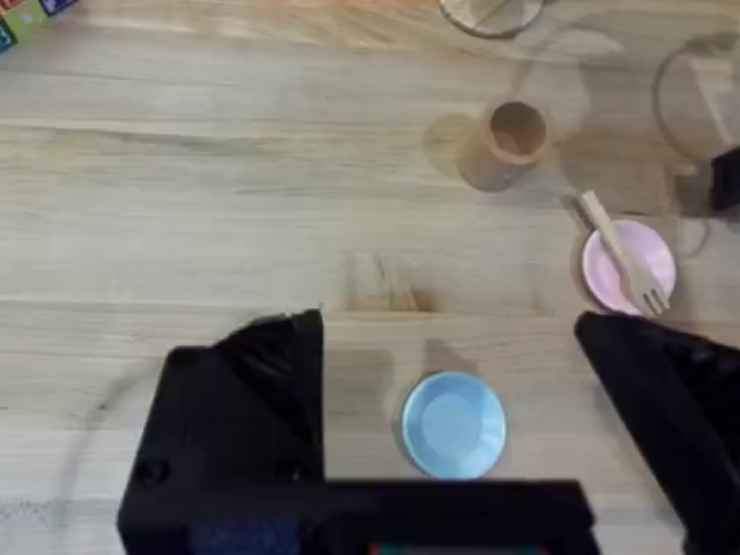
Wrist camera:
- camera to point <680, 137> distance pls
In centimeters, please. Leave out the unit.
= 52.4
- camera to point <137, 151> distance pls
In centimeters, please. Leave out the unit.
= 43.1
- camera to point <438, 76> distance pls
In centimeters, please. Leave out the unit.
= 49.3
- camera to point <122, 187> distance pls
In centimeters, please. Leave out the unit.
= 42.3
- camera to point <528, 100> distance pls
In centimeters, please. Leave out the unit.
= 43.8
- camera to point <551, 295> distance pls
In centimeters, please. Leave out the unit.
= 47.0
